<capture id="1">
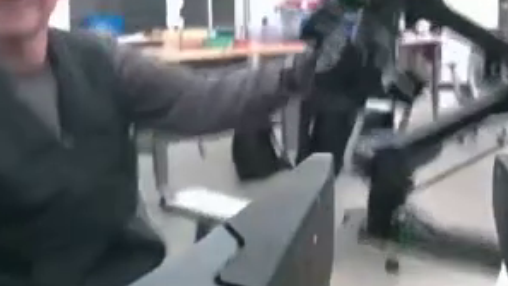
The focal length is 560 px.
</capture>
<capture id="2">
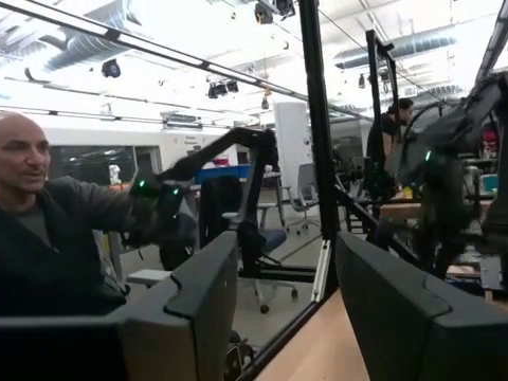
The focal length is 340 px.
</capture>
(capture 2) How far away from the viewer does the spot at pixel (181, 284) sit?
about 7.1cm
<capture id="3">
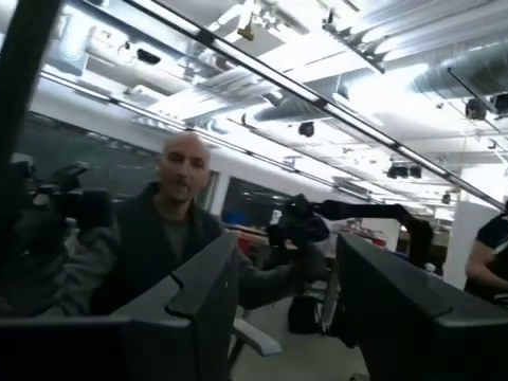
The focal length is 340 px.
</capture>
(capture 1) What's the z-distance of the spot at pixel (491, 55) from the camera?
about 82.8cm
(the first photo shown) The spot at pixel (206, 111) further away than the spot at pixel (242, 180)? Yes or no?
no
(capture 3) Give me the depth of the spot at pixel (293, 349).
about 332.9cm
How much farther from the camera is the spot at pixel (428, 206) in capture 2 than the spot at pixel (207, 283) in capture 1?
44.9cm
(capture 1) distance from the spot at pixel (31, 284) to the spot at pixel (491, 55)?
about 73.6cm
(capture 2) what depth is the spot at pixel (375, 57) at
about 214.0cm
